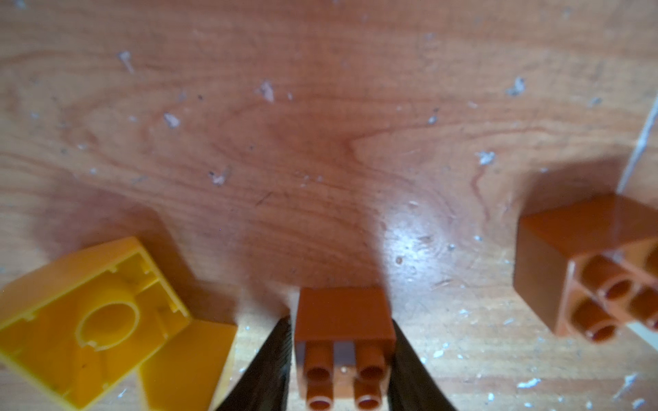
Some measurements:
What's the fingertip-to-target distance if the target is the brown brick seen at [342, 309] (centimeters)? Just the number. 2.2
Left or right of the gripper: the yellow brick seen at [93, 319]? left
